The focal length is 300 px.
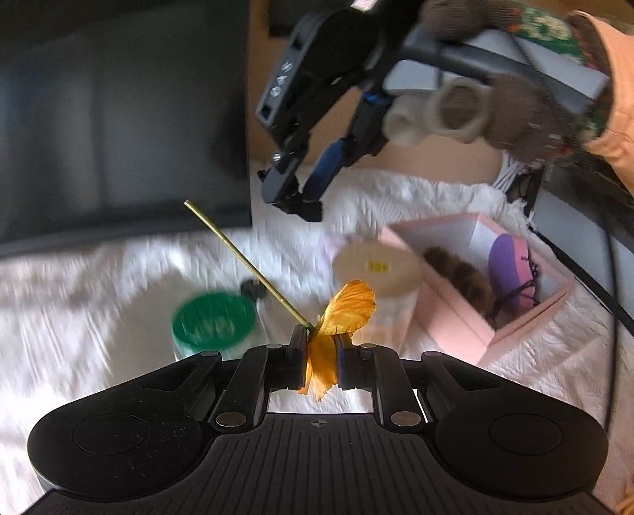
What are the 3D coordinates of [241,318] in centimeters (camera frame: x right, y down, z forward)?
(-5.4, 4.0, 19.8)

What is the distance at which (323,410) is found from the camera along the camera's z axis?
21.9 centimetres

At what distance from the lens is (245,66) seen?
221 mm

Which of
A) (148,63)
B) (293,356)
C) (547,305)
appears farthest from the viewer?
(547,305)

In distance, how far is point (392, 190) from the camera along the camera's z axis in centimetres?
45.4

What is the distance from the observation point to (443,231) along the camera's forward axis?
403mm

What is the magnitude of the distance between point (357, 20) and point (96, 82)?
0.25 m

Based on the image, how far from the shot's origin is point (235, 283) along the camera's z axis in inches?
13.28

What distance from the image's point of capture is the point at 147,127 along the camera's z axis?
225 millimetres

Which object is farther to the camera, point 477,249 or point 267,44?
point 477,249

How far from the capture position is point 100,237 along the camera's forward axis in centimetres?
26.0

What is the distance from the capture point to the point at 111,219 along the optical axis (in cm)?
25.5

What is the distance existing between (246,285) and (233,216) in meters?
0.09

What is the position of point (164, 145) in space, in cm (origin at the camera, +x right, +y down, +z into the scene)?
(-14.6, -11.0, 23.8)

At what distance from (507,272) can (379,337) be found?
0.23 metres

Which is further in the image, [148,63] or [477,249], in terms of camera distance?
[477,249]

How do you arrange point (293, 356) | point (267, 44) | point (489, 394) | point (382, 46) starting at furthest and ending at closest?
point (267, 44) → point (382, 46) → point (293, 356) → point (489, 394)

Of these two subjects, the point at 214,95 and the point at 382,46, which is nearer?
the point at 382,46

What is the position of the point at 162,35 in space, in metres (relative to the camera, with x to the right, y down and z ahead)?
(-0.145, -0.209, 0.185)

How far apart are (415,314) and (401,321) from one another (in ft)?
0.36

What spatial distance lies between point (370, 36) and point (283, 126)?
0.07 m

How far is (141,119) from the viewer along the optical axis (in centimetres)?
22.0

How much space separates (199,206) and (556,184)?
22.78 inches
